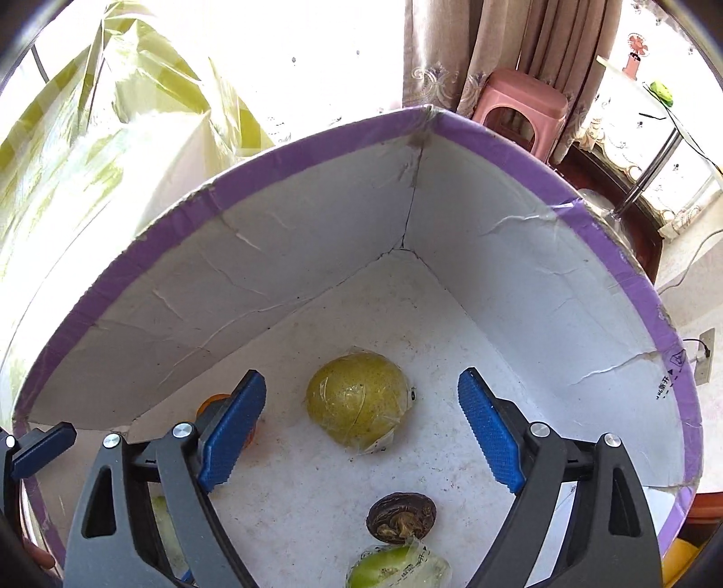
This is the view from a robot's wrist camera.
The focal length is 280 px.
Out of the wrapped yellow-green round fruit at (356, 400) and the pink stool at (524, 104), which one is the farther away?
pink stool
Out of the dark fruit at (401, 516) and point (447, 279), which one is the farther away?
point (447, 279)
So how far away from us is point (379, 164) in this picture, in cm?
11.7
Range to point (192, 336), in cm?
13.5
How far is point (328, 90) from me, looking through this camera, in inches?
28.4
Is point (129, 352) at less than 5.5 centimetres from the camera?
Nope.
